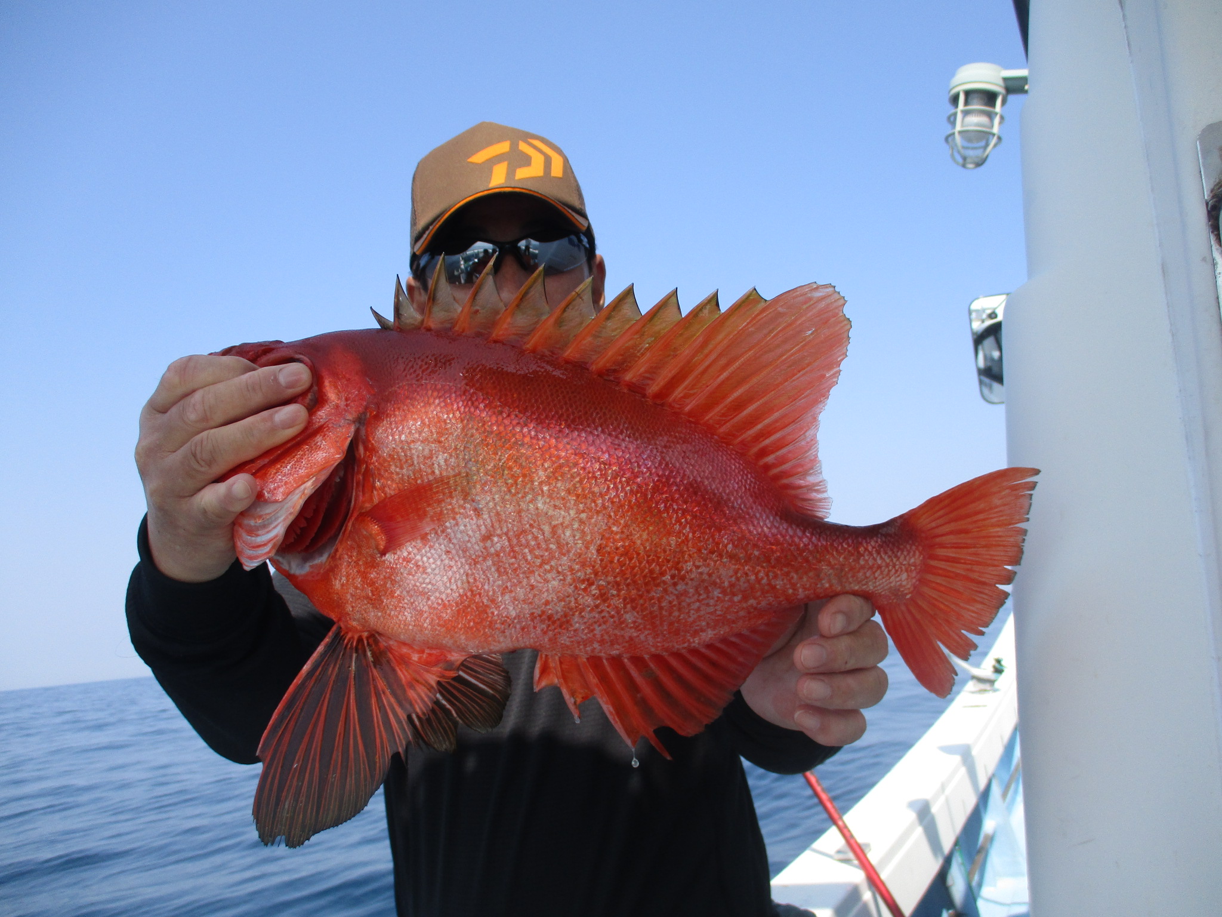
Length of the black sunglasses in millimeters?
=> Roughly 160 mm
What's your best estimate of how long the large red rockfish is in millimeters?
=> Roughly 423 mm
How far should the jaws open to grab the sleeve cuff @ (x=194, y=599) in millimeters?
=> Roughly 82 mm
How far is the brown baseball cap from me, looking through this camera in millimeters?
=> Roughly 729 mm
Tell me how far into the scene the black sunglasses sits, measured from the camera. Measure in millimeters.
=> Roughly 739 mm
